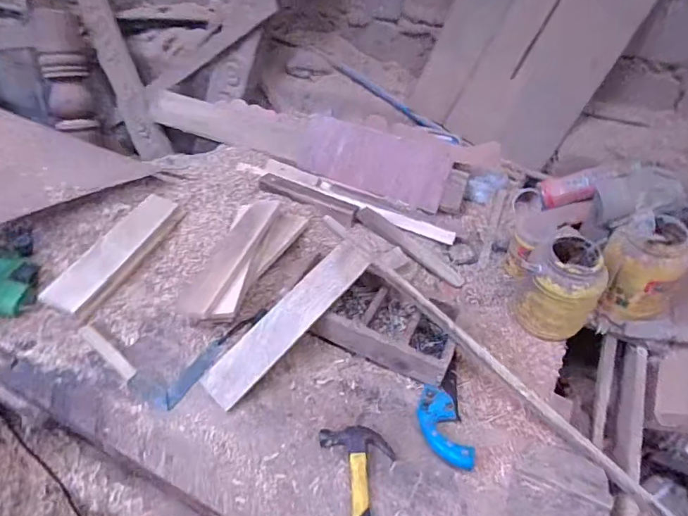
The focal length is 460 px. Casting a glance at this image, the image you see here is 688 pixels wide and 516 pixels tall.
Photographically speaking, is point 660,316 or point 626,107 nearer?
point 660,316

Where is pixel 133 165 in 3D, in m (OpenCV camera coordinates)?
(-0.638, -0.282, 1.410)

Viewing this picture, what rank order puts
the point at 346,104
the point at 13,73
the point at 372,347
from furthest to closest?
1. the point at 13,73
2. the point at 346,104
3. the point at 372,347

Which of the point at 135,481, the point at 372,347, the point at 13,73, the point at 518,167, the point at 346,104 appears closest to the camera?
the point at 372,347

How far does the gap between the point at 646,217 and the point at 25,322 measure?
133.7cm

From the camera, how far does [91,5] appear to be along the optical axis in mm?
1669

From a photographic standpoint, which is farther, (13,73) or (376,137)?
(13,73)

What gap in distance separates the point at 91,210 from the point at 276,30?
2.580ft

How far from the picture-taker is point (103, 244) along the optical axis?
1141 mm

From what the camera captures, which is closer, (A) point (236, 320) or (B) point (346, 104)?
(A) point (236, 320)

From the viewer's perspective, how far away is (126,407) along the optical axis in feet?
2.896

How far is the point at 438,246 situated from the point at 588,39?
2.087 feet

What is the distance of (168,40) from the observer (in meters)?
1.668

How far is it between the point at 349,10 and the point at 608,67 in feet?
2.504

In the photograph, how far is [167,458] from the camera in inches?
32.04

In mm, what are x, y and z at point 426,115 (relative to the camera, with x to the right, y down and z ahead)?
(250, -432, 1388)

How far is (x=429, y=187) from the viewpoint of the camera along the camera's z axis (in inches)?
49.25

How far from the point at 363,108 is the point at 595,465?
115.9 cm

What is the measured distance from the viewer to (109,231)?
116.5cm

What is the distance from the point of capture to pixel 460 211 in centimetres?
127.1

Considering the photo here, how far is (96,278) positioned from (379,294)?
654 mm

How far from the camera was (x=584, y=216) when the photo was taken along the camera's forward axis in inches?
45.75

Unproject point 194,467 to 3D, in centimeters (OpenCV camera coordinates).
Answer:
(-25.7, 35.9, 80.8)
